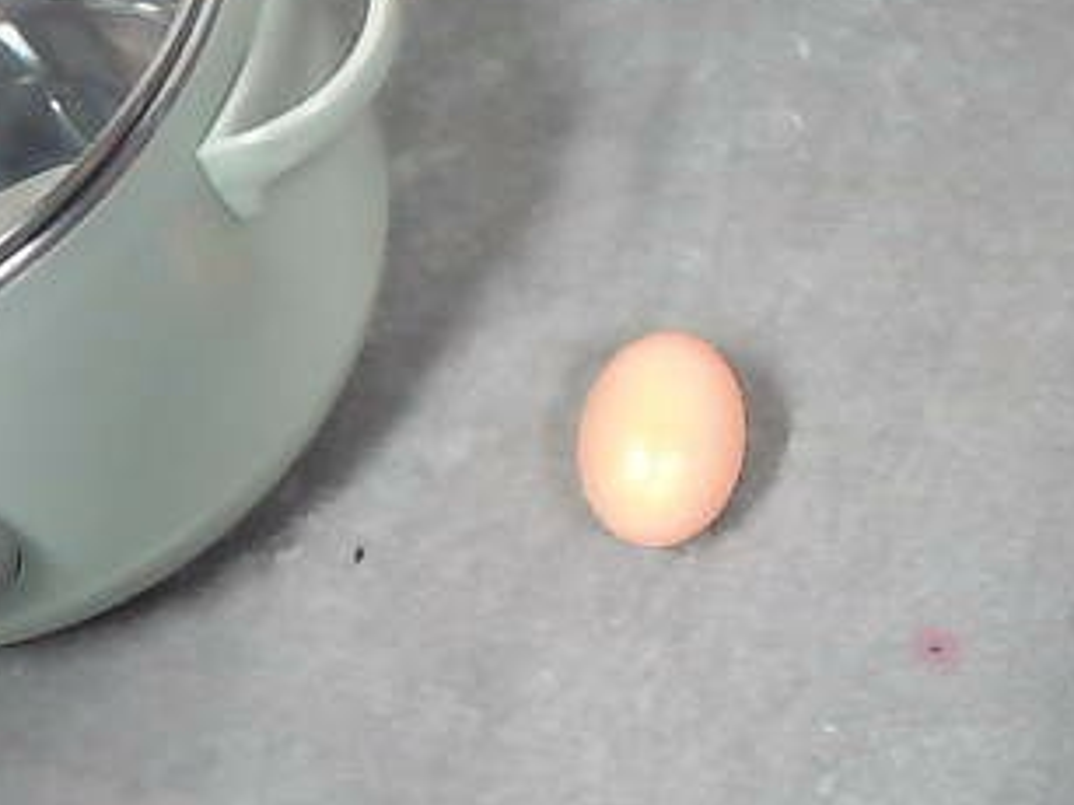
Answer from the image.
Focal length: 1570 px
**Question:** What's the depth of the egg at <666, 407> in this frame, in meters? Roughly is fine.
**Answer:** around 0.39m

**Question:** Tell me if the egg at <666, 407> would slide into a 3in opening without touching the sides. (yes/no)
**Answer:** yes

